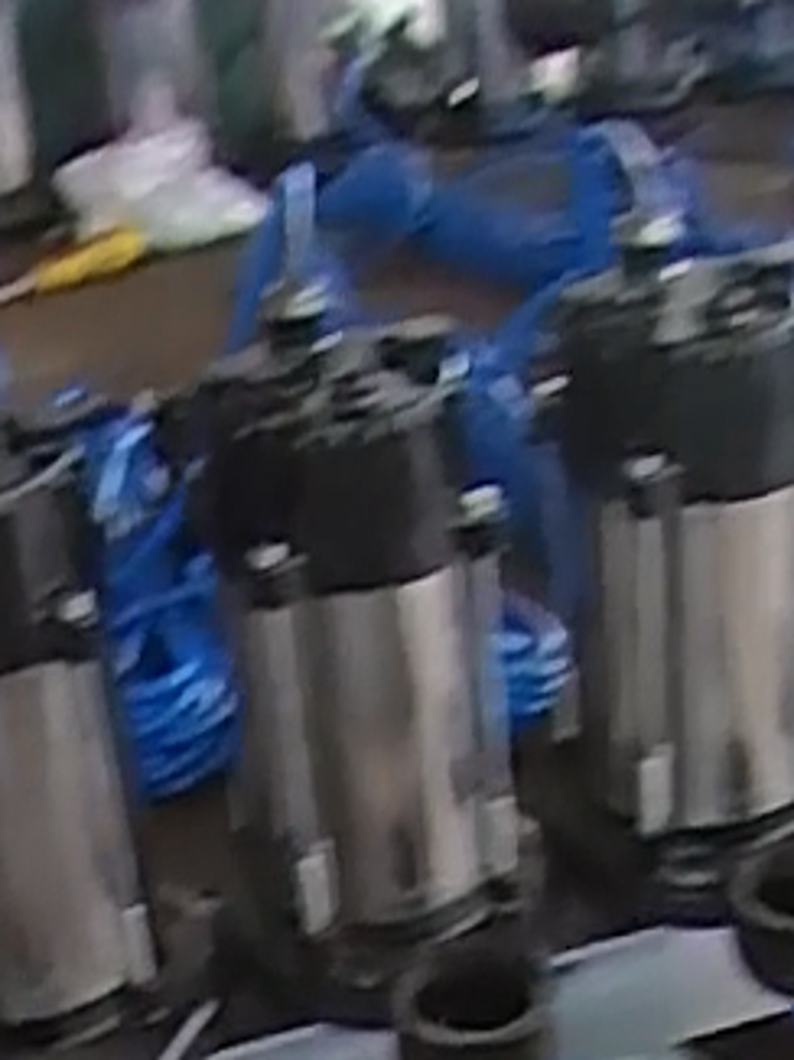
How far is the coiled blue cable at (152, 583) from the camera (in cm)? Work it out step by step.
Endpoints: (127, 413), (193, 790)
True span ≈ 17.9 cm
Apparent span = √((193 − 127)² + (790 − 413)²) = 383 px
Focal length ≈ 2010 px
Distance from the camera = focal length × true span / apparent span = 2010 × 17.9 / 383 = 93.9 cm
